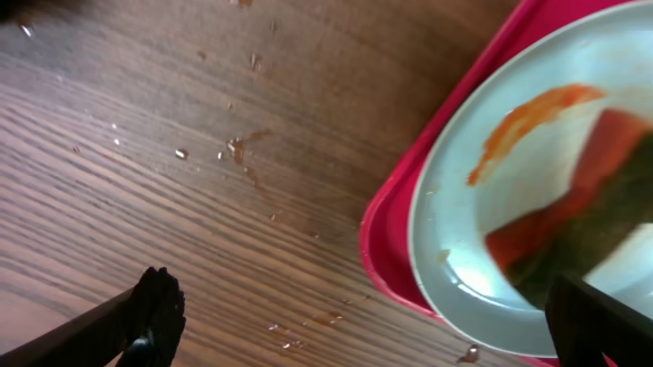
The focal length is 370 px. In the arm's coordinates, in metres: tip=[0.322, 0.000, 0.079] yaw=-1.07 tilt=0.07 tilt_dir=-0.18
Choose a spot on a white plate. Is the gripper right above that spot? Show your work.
White plate: pixel (644, 50)
Where the gripper would land: (354, 164)
Offset right in the image ≈ 0.120 m
Offset up in the image ≈ 0.054 m
Image right, in the arm's axes = (cos(yaw), sin(yaw)) = (cos(-1.07), sin(-1.07)) = (0.480, -0.877)
Image up, in the arm's axes = (-sin(yaw), cos(yaw)) = (0.877, 0.480)
Move = offset right × image right + offset up × image up = 0.120 × (0.480, -0.877) + 0.054 × (0.877, 0.480) = (0.105, -0.079) m
New position = tip + move = (0.322, 0.000) + (0.105, -0.079) = (0.427, -0.079) m
Distance to move = √(0.105² + (-0.079)²) = 0.131 m
Lined up (within 0.02 m)? 0.131 ≥ 0.02, so no
